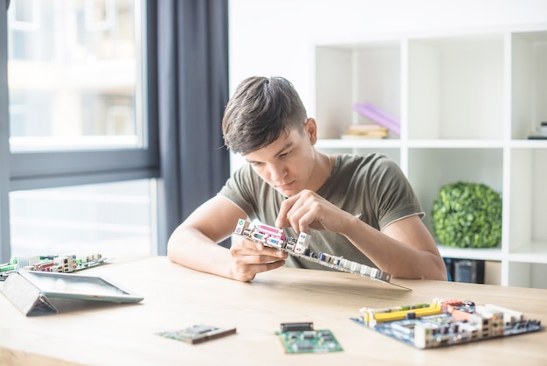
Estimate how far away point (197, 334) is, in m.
1.104
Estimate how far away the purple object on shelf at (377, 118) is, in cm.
282.6
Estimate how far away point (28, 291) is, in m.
1.306
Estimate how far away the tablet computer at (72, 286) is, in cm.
137.5
